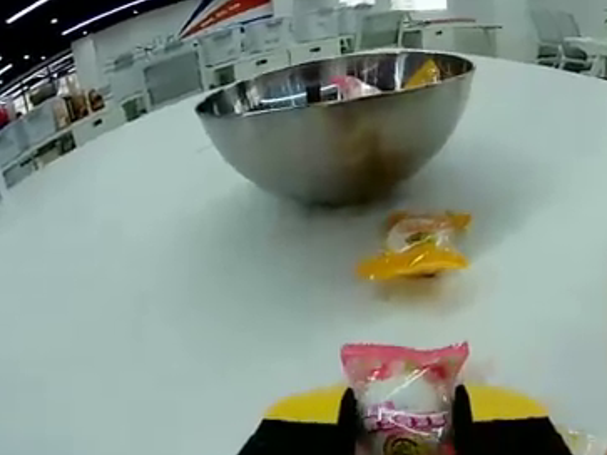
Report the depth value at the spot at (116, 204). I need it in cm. I'd say 38 cm.
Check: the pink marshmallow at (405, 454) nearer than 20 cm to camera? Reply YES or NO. YES
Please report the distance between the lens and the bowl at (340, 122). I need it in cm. I'd estimate 16 cm.
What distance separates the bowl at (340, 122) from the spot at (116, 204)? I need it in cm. Estimated: 33 cm.
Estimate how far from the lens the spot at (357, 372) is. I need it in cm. The spot at (357, 372) sits about 12 cm away.
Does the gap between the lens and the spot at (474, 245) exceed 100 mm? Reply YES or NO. YES
